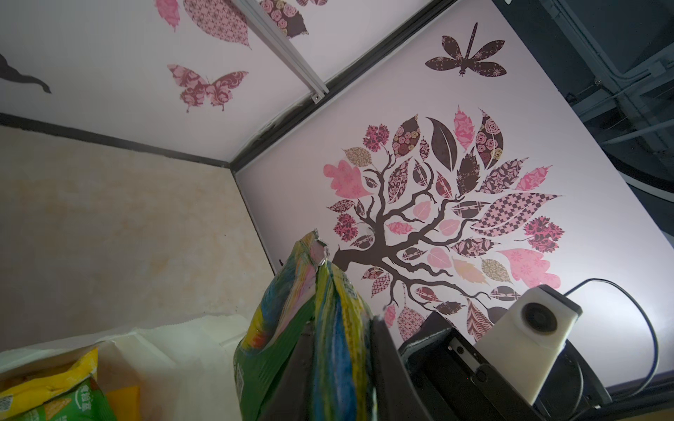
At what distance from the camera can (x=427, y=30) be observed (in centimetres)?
71.0

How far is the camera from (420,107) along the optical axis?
2.322 feet

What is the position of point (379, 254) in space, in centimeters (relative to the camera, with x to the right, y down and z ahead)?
(12.1, 15.8, 73.4)

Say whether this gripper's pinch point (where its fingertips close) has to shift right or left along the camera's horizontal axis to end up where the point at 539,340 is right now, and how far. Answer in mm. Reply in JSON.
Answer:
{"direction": "right", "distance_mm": 155}

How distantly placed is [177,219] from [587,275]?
1.00 meters

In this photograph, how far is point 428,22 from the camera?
70.4cm

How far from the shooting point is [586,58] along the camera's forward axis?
2171 millimetres

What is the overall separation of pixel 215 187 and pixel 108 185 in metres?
0.27

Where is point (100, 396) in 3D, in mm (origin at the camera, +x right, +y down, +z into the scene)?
(-277, 212, 272)

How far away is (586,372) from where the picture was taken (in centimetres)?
22.1

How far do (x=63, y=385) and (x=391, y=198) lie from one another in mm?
685

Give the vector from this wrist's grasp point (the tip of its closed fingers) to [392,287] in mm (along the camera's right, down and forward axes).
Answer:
(160, 198, 624)

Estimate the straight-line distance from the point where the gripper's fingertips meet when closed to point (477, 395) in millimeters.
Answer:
172

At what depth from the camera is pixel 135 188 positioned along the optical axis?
0.52m

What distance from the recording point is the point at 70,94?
0.45 meters

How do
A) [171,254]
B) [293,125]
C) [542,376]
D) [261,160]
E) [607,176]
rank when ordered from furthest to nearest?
[261,160]
[293,125]
[607,176]
[171,254]
[542,376]

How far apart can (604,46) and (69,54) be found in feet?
10.94

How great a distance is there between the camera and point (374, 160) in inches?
29.44

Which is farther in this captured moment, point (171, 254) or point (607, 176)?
point (607, 176)

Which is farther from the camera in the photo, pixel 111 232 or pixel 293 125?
pixel 293 125

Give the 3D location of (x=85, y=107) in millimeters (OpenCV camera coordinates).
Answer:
(-517, -177, 476)

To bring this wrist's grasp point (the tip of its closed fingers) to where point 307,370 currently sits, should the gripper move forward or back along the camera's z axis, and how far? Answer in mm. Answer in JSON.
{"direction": "back", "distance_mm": 28}

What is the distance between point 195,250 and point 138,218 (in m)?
0.13

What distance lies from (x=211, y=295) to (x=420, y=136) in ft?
2.25

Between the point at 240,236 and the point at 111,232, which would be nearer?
the point at 111,232

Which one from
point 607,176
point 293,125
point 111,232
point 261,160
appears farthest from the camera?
point 261,160

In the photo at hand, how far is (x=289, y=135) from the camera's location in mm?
852
